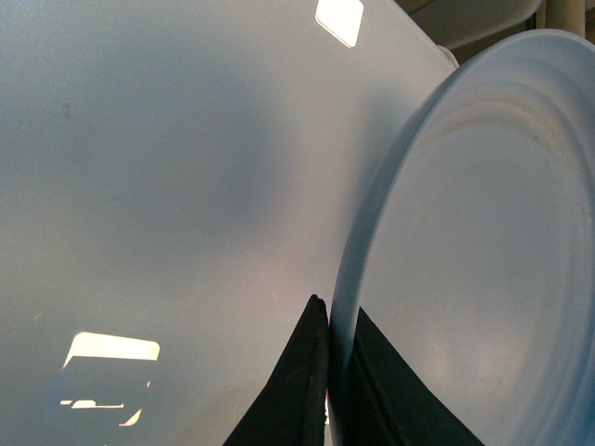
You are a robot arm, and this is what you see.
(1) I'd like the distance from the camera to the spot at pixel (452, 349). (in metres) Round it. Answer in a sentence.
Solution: The spot at pixel (452, 349) is at a depth of 0.14 m.
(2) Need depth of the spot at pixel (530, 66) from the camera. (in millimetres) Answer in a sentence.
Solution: The z-distance from the camera to the spot at pixel (530, 66) is 134 mm.
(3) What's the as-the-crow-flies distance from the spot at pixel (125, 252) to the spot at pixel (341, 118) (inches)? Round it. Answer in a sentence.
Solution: Measured in 3D, the distance from the spot at pixel (125, 252) to the spot at pixel (341, 118) is 12 in.
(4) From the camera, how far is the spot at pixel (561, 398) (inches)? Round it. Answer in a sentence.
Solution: From the viewpoint of this photo, the spot at pixel (561, 398) is 7 in away.
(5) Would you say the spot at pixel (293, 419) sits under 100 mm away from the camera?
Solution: yes
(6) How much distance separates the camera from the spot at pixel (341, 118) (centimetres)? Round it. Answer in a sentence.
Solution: From where the picture was taken, the spot at pixel (341, 118) is about 47 cm away.
